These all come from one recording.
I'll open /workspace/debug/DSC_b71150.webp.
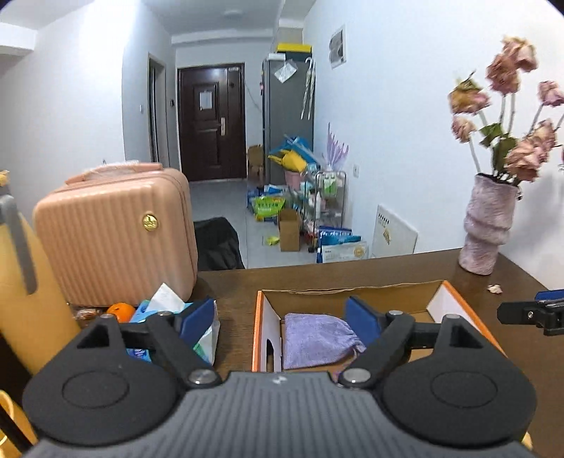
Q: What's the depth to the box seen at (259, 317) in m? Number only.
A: 0.3
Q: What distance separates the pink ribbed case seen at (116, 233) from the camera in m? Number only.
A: 0.4
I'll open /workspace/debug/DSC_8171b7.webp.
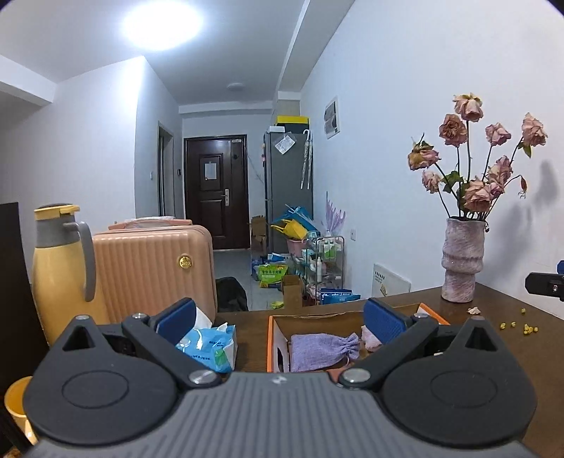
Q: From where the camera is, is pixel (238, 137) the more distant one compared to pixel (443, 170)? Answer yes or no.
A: Yes
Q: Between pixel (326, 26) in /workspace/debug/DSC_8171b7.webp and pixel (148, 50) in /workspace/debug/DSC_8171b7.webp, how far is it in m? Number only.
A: 1.9
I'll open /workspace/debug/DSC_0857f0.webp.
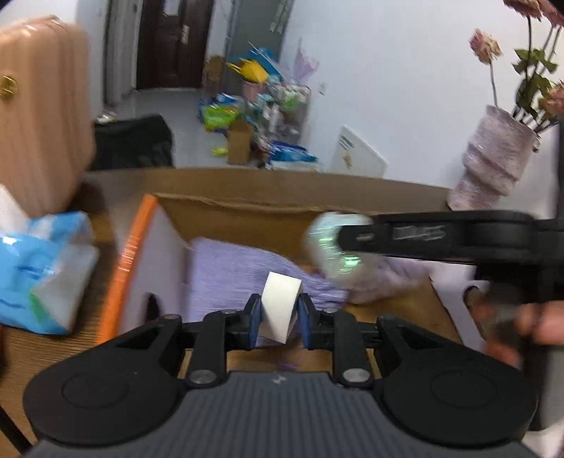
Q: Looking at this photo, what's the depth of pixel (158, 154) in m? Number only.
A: 0.8
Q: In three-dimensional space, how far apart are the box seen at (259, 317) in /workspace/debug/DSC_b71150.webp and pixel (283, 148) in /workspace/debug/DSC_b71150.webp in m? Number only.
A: 2.5
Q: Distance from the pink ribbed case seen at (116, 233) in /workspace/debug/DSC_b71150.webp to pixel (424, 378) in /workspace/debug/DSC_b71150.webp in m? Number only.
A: 0.4
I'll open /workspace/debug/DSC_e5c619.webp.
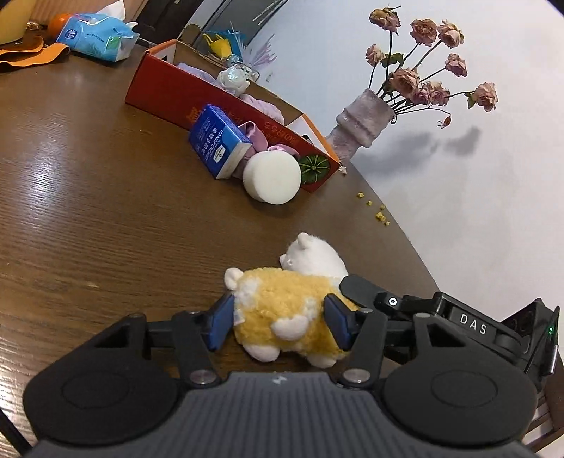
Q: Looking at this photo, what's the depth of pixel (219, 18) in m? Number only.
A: 2.0
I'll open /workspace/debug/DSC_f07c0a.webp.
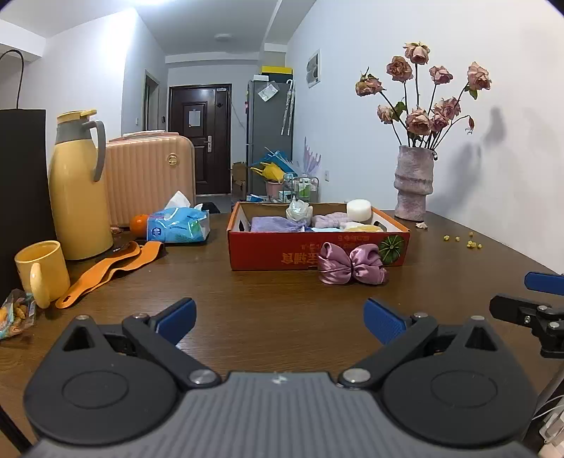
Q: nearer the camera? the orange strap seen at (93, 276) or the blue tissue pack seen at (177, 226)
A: orange strap
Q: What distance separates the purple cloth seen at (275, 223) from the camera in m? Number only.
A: 0.6
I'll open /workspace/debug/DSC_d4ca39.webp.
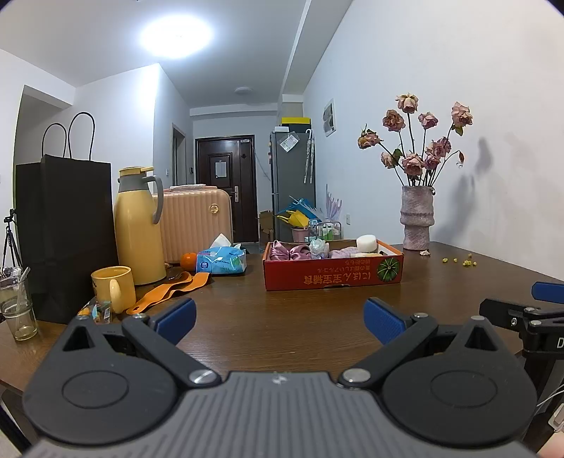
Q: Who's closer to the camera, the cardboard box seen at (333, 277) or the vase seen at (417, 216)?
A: cardboard box
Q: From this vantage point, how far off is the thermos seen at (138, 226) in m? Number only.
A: 0.6
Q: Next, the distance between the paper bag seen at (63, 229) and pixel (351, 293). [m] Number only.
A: 0.6
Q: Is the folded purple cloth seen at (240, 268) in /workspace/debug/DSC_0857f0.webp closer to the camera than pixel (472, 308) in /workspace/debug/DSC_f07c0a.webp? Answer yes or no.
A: Yes
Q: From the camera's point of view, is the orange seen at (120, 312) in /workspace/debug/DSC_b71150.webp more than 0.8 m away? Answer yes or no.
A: No
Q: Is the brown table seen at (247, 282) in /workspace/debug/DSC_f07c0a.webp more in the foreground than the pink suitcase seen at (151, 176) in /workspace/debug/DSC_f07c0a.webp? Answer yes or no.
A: Yes
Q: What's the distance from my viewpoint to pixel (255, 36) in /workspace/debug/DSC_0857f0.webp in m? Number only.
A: 2.0
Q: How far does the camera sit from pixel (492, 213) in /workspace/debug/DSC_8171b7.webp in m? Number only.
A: 0.7
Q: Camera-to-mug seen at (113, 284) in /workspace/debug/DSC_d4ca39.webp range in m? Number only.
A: 0.4
